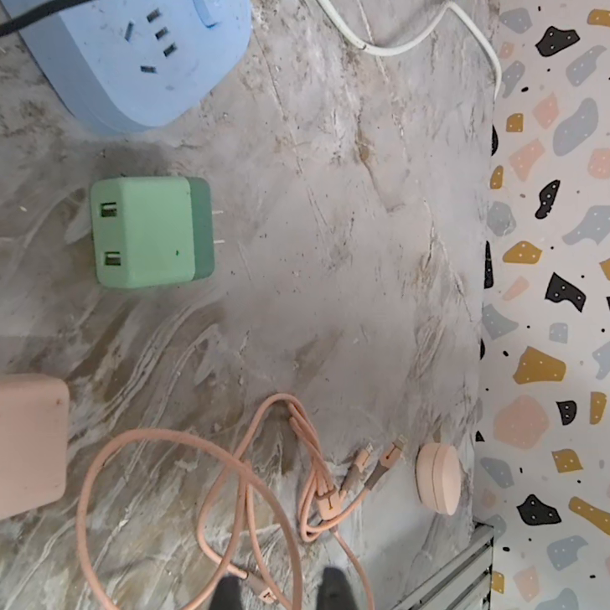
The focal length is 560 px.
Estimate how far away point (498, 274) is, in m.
0.664
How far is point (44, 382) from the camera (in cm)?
18.9
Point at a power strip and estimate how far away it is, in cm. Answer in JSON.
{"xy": [136, 53], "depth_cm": 20.5}
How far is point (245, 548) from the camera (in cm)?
30.9
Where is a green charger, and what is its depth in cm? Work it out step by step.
Position in the image: (147, 214)
Edges: (93, 236), (212, 226)
Size in the image = sqrt((212 - 93)**2 + (236 - 226)**2) = 119 px
True size ~ 4.8 cm
Depth = focal length * true size / size in the image = 560 * 4.8 / 119 = 22.6 cm
